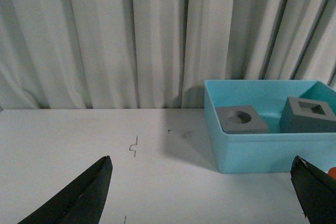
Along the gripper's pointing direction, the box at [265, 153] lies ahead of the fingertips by 23.4 centimeters.
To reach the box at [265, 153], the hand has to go right.
